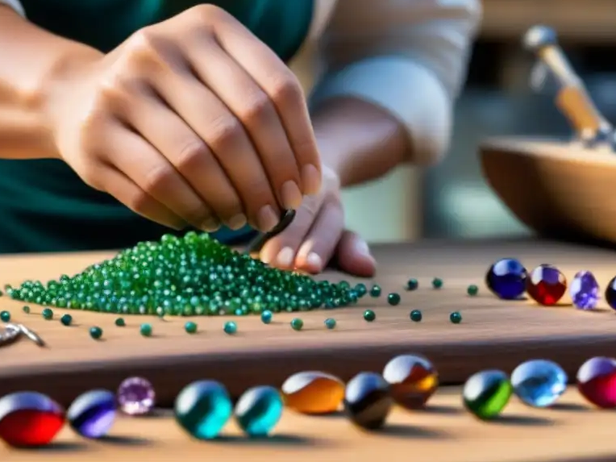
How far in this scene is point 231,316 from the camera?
1.74 feet

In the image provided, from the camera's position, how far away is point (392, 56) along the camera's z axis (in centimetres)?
98

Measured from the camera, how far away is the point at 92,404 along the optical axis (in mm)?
344

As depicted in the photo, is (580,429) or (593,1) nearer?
(580,429)

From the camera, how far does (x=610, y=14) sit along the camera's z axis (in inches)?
80.5

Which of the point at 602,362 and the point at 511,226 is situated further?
the point at 511,226

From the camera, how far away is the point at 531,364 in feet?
1.30

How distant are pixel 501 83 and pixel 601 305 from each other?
5.40 ft

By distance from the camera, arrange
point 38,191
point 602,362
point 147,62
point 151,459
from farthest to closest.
point 38,191
point 147,62
point 602,362
point 151,459

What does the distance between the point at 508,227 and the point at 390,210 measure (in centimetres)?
25

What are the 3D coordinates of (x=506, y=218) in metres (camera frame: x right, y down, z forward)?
(0.39, -0.03, 2.02)

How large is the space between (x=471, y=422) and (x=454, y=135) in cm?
162

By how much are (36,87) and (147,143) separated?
97 mm

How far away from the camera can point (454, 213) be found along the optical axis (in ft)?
6.58

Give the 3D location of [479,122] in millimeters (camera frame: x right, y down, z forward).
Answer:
(327, -208, 1974)

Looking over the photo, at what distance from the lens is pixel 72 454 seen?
0.33 metres

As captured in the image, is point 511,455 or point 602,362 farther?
point 602,362

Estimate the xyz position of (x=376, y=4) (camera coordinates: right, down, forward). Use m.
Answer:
(0.07, -0.23, 1.03)

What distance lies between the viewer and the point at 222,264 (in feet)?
1.92

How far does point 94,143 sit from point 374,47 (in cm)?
53

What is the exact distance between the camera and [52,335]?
47 cm

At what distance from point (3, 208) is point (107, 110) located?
1.31 ft

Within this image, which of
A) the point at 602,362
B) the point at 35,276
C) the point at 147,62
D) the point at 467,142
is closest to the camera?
the point at 602,362
